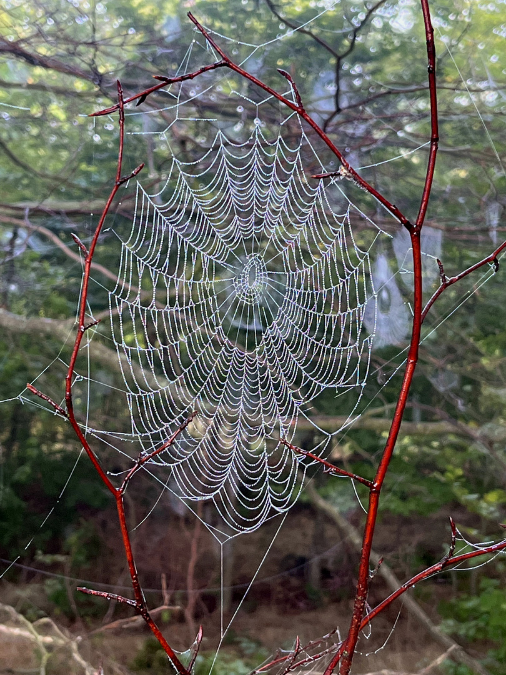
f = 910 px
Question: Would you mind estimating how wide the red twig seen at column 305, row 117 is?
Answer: 4 mm

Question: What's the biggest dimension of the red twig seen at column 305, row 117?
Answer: 171 mm

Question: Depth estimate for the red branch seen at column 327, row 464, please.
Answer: 505 mm

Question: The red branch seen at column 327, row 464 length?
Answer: 57 mm

